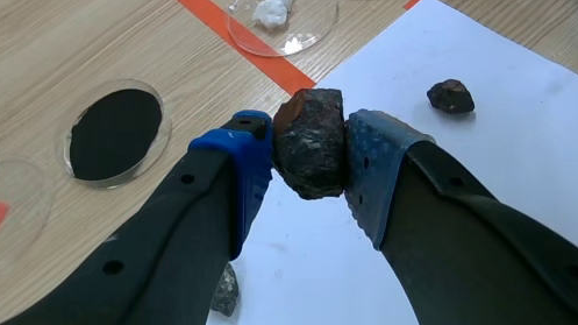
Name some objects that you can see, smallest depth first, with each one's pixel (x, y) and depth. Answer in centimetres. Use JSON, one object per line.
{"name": "clear petri dish", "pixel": [115, 132], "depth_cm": 34.3}
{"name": "black powder", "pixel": [119, 129], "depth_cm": 34.3}

